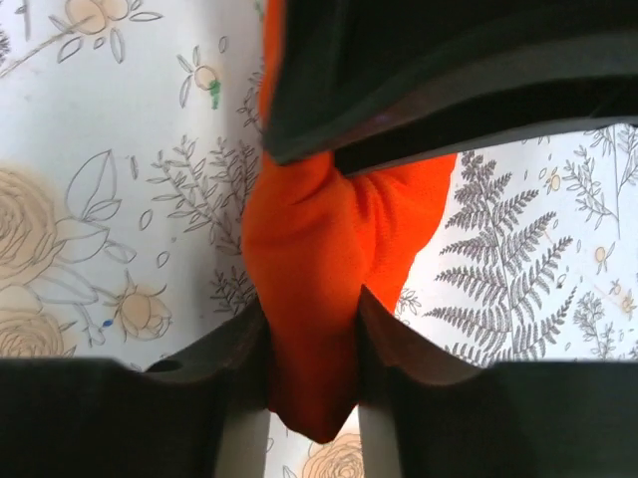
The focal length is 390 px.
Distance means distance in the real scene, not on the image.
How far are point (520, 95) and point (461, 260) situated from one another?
0.389ft

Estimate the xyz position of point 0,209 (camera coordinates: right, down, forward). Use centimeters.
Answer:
(-10.4, -1.1, 12.6)

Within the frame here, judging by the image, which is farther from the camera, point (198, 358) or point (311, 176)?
point (311, 176)

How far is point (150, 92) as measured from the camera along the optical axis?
0.456ft

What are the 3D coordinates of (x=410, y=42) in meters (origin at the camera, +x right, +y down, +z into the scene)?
(0.016, -0.035, 0.068)

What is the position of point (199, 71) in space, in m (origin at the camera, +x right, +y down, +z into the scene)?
(-0.044, -0.064, 0.144)

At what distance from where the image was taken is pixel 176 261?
14.6 centimetres

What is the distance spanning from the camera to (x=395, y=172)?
135 mm

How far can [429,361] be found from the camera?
7.6 cm

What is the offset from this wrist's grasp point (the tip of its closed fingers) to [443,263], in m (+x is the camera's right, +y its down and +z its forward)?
(0.061, -0.009, 0.039)

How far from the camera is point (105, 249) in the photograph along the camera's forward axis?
0.451 feet

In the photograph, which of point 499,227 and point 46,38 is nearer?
point 46,38

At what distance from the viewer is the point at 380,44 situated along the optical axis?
7.3 cm

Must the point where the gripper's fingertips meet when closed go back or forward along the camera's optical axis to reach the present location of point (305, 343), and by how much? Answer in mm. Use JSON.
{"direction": "back", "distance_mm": 37}

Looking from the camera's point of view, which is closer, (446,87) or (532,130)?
(446,87)

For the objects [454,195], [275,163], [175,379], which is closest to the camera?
[175,379]

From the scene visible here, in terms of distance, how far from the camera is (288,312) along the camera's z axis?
0.111 m

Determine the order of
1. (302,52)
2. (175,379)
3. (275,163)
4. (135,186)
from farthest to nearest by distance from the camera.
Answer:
(135,186) > (275,163) > (302,52) > (175,379)

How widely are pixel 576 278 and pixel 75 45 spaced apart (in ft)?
0.858

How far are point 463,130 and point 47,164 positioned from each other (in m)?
0.131

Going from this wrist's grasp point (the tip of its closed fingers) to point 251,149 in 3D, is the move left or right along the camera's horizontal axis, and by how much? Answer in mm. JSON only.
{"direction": "left", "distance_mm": 25}

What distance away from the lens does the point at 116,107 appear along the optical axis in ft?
0.445

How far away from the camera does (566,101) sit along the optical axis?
7.8cm

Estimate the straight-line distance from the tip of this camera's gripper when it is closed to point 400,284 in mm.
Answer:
33

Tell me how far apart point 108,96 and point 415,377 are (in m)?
0.135

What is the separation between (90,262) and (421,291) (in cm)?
13.8

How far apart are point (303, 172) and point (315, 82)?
0.095 feet
